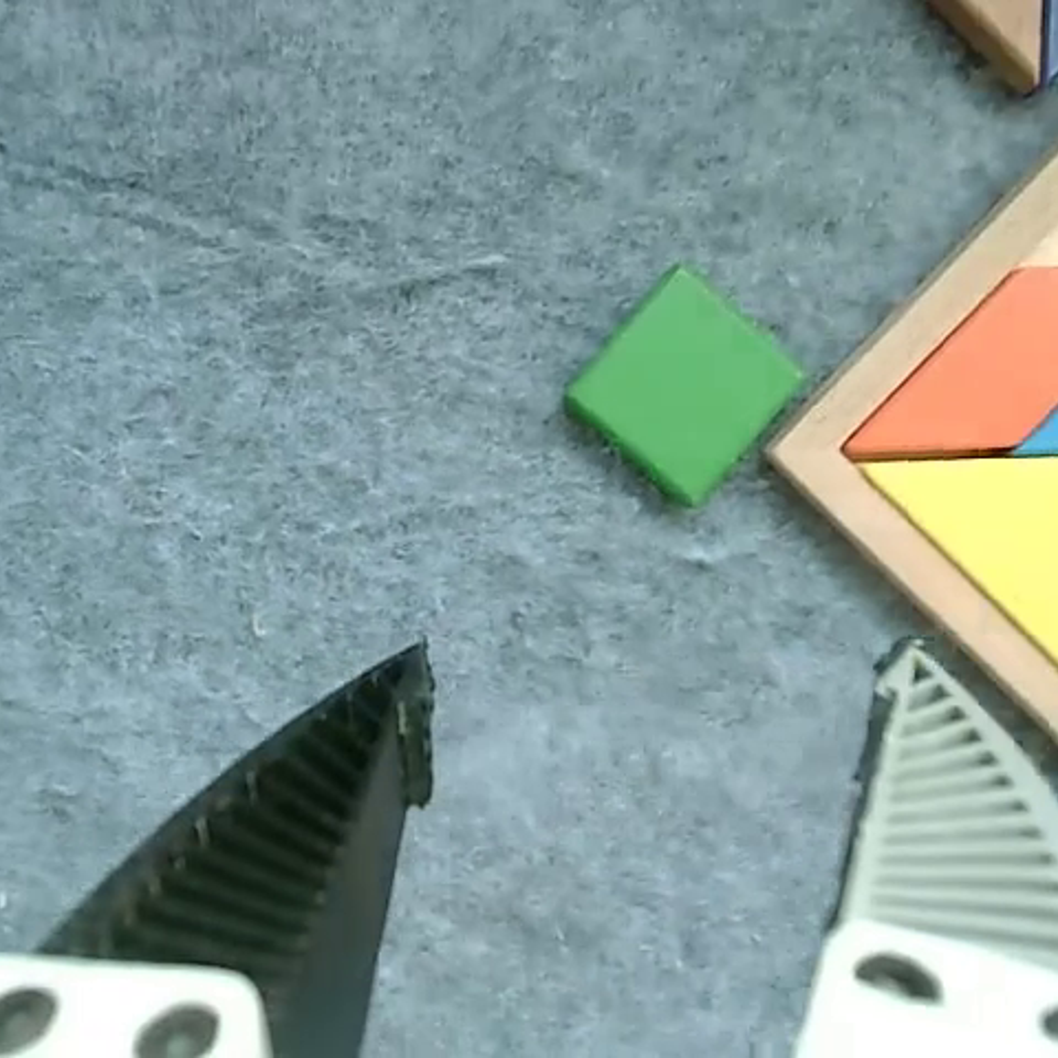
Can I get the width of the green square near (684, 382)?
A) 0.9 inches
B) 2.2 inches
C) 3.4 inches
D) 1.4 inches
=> D)
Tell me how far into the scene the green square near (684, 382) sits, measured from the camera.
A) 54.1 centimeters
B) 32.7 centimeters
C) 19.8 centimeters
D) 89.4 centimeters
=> C)
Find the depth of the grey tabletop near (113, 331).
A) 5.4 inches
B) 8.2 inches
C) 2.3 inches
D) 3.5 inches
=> B)
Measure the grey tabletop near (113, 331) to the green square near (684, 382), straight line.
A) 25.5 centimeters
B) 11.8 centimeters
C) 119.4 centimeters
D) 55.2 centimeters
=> B)
